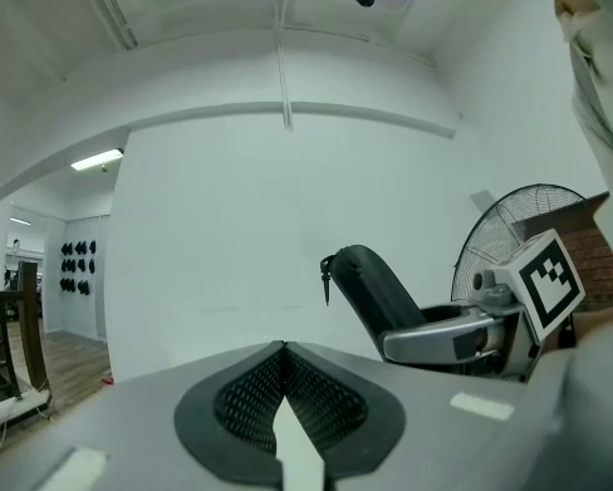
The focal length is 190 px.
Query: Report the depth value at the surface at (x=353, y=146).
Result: The camera sees the surface at (x=353, y=146) at a depth of 38.1 inches.
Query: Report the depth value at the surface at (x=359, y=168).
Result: The camera sees the surface at (x=359, y=168) at a depth of 37.2 inches.
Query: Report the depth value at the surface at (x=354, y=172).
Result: The camera sees the surface at (x=354, y=172) at a depth of 36.8 inches.
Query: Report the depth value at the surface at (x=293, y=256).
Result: The camera sees the surface at (x=293, y=256) at a depth of 31.8 inches.
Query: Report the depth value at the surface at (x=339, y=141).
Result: The camera sees the surface at (x=339, y=141) at a depth of 37.8 inches.
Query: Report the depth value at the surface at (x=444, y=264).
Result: The camera sees the surface at (x=444, y=264) at a depth of 37.0 inches.
